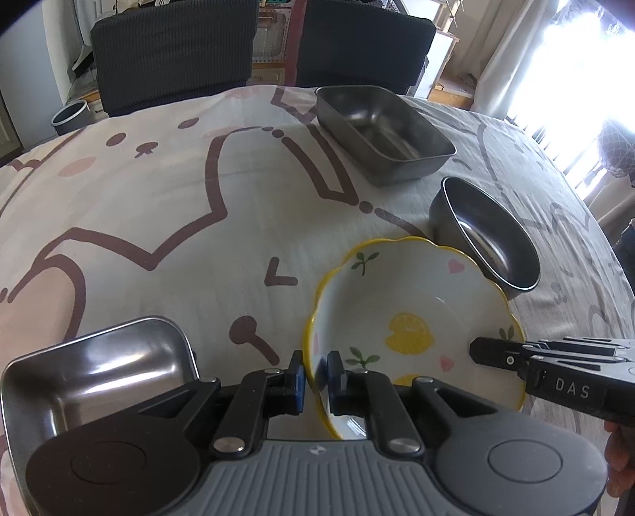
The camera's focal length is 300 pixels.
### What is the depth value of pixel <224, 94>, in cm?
Approximately 30.1 centimetres

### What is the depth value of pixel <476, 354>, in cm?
Approximately 18.5 centimetres

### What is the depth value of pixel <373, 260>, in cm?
Approximately 18.1 centimetres

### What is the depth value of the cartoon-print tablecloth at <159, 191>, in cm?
Approximately 22.2 centimetres

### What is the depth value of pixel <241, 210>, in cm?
Approximately 22.6 centimetres

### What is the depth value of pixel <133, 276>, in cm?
Approximately 18.5 centimetres

